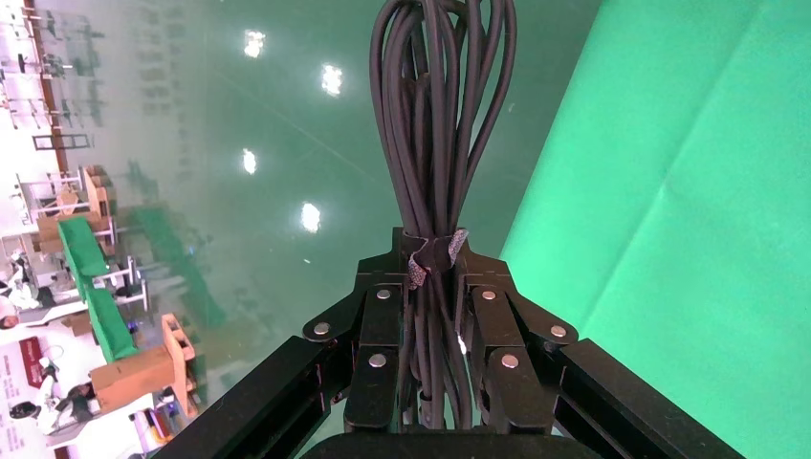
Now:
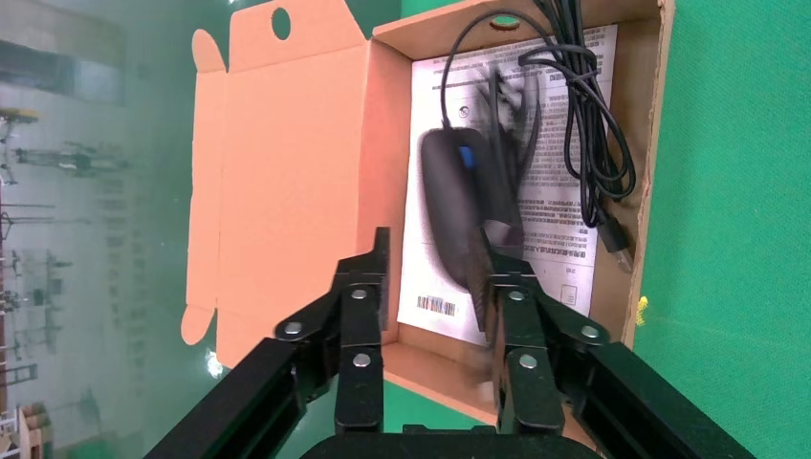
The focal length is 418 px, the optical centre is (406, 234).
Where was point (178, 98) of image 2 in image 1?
out of view
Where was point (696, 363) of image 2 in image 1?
out of view
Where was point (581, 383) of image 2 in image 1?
on the gripper
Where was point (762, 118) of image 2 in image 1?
out of view
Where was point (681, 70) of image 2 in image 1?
out of view
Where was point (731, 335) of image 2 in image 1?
out of view
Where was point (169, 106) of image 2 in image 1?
out of view
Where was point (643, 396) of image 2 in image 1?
on the gripper
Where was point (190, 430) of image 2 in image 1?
on the gripper
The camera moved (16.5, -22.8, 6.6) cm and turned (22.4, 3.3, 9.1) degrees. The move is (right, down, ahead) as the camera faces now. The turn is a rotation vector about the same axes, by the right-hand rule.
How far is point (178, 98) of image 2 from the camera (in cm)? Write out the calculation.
Match in image 1: out of view, so can't triangulate
Depth ≈ 54.0 cm
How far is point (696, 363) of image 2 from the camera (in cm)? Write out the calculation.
Match in image 1: out of view, so can't triangulate
Depth ≈ 21.1 cm
